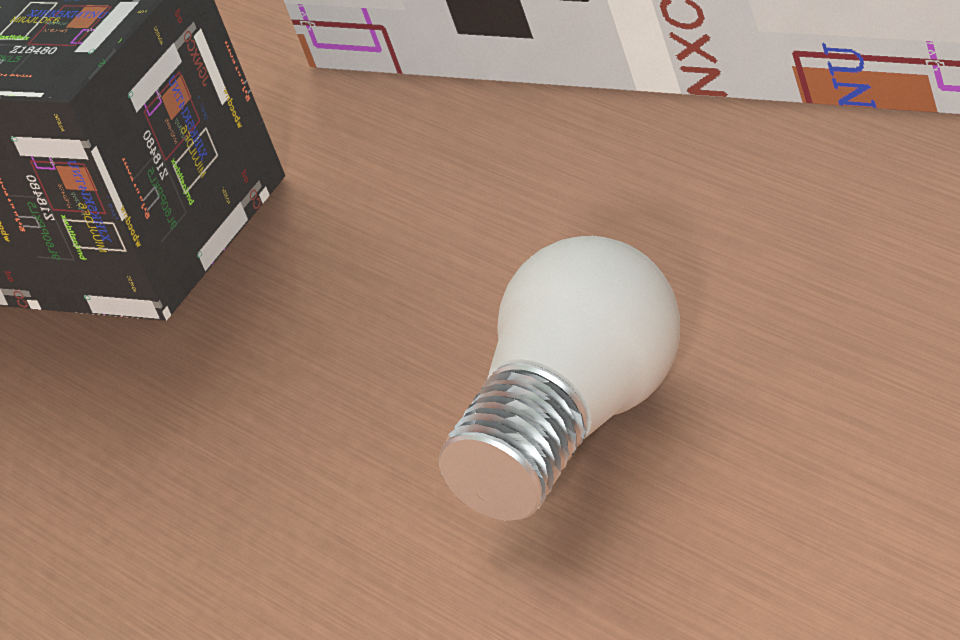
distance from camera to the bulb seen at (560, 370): 73.3 centimetres
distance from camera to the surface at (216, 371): 82.9 centimetres
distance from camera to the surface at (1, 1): 86.8 centimetres
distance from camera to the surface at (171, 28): 84.6 centimetres
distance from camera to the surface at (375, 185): 87.7 centimetres
